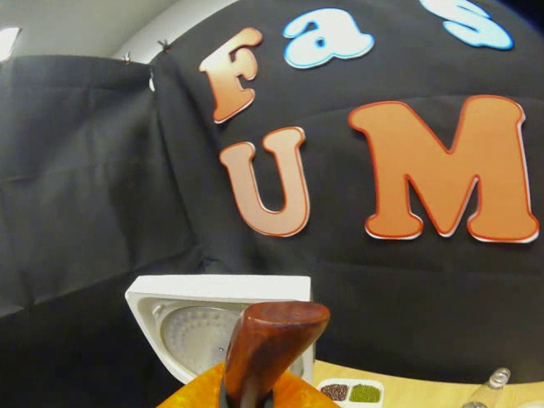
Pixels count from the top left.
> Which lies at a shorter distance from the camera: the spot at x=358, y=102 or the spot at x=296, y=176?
The spot at x=358, y=102.
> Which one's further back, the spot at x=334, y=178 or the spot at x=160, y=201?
The spot at x=160, y=201.
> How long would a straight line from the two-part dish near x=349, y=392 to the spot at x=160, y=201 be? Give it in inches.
33.1 inches.
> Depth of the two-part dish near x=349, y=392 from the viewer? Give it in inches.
16.5 inches.
